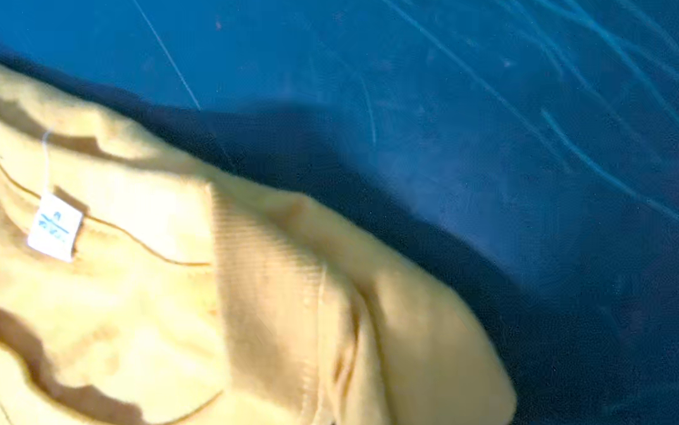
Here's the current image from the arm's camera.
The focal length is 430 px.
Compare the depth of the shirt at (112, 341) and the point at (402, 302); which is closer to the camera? point at (402, 302)
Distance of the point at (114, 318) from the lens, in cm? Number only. 12.7
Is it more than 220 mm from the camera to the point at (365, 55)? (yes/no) No
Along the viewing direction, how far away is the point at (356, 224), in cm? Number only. 9.7
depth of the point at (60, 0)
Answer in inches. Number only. 5.3
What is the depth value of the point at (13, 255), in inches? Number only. 5.7
